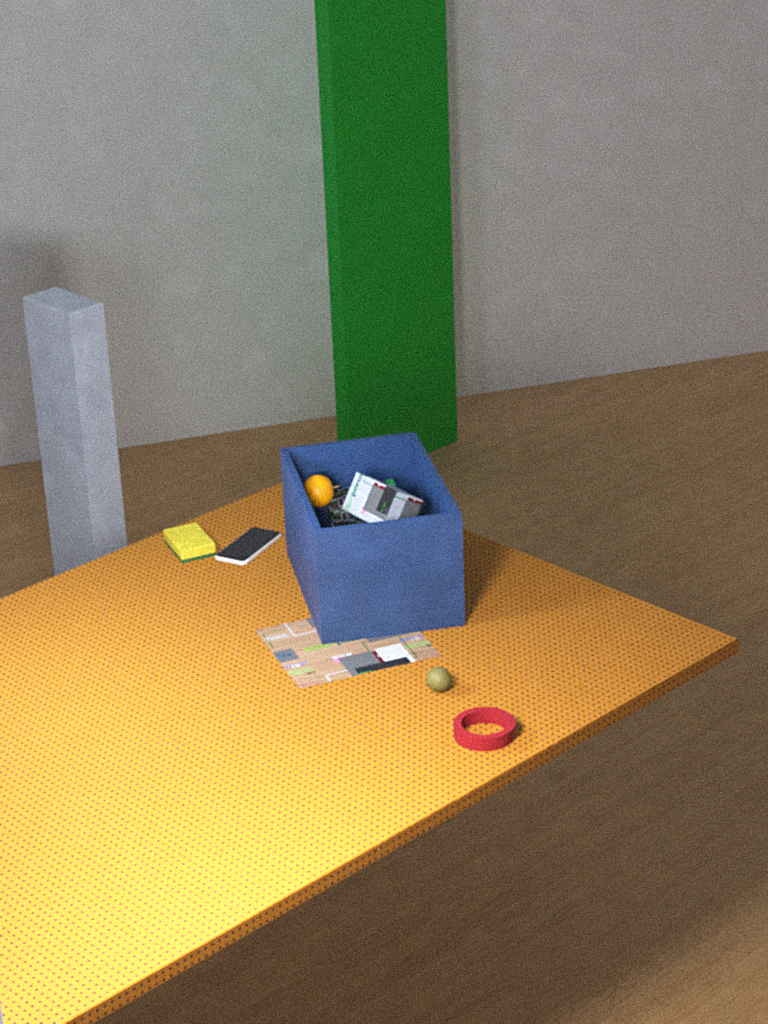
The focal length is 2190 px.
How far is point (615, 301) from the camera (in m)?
6.871
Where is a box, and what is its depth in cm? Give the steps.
Position in the image: (380, 500)
Endpoints: (376, 521), (391, 485)
Apparent span = sqrt((391 - 376)**2 + (521 - 485)**2) = 39 px
Physical span ~ 7.0 cm
Depth = focal length * physical span / apparent span = 2190 * 7.0 / 39 = 393.1 cm
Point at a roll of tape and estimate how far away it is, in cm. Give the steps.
Position in the image: (487, 739)
Endpoints: (453, 729), (515, 729)
Apparent span = 515 - 453 = 62 px
Physical span ~ 10.0 cm
Depth = focal length * physical span / apparent span = 2190 * 10.0 / 62 = 353.2 cm
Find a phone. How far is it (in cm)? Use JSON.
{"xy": [248, 546], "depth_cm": 422.3}
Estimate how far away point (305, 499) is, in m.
3.900
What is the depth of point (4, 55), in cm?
602.1
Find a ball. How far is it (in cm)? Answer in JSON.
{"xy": [438, 679], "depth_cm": 367.7}
